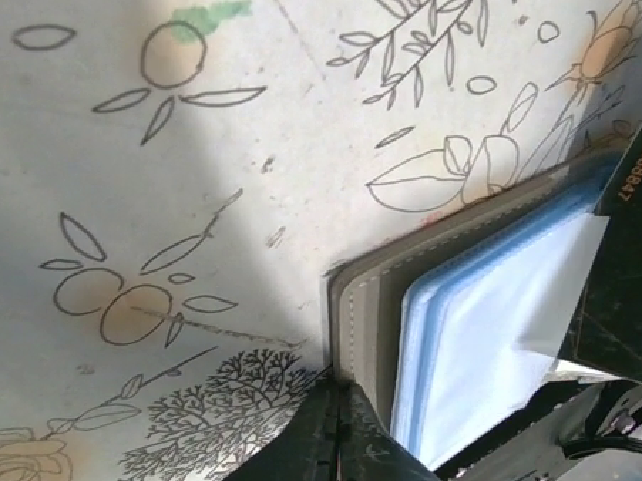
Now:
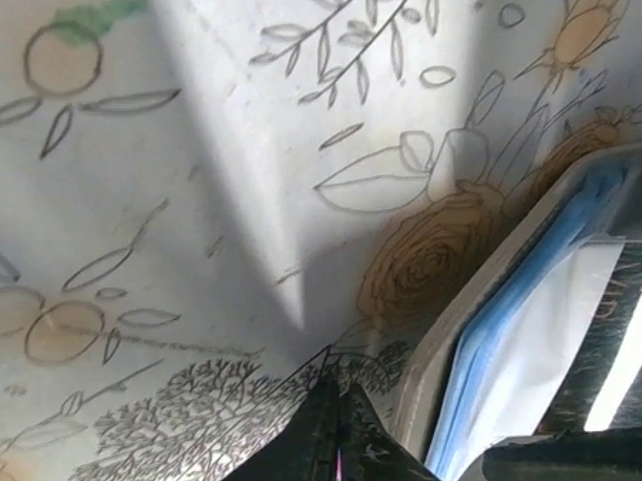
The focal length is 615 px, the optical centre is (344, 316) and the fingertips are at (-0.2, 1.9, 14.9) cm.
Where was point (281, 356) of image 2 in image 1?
[318, 349]
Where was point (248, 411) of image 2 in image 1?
[284, 403]
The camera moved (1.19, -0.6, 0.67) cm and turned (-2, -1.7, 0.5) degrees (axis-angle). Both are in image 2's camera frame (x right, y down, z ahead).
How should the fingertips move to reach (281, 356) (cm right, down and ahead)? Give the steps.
In image 1: (318, 349)
Lens distortion: small
Without the rotation = (318, 349) rotated by (2, 1.7, -0.5) degrees = (336, 328)
Disparity in x = 336 - 281 = 55 px
Pixels from centre = 336 - 344 = -8 px
Depth = (focal length * move right - pixels from centre * move ahead) / disparity = (615 * 1.19 - (-8) * 0.67) / 55 = (731.85 - (-5.36)) / 55 = 737.21 / 55 = 13.4 cm
Right of the camera = (x - centre x) * depth / focal length = (281 - 344) * 13.4 / 615 = -1.4 cm
Down from the camera = (y - centre y) * depth / focal length = (356 - 316) * 13.4 / 615 = 0.9 cm
From the fingertips = (right, down, depth) - fingertips = (-1.4, 0.9, 13.4) - (-0.2, 1.9, 14.9) = (-1.2, -1.0, -1.5) cm
Would closing now pinch that exact spot? no
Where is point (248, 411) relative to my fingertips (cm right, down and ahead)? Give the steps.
In image 1: (284, 403)
Lens distortion: small
Without the rotation = (284, 403) rotated by (2, 1.7, -0.5) degrees = (303, 381)
Disparity in x = 303 - 248 = 55 px
Pixels from centre = 303 - 344 = -41 px
Depth = (focal length * move right - pixels from centre * move ahead) / disparity = (615 * 1.19 - (-41) * 0.67) / 55 = (731.85 - (-27.47)) / 55 = 759.32 / 55 = 13.8 cm
Right of the camera = (x - centre x) * depth / focal length = (248 - 344) * 13.8 / 615 = -2.2 cm
Down from the camera = (y - centre y) * depth / focal length = (411 - 316) * 13.8 / 615 = 2.1 cm
From the fingertips = (right, down, depth) - fingertips = (-2.2, 2.1, 13.8) - (-0.2, 1.9, 14.9) = (-2.0, 0.2, -1.1) cm
Would closing now pinch that exact spot? yes
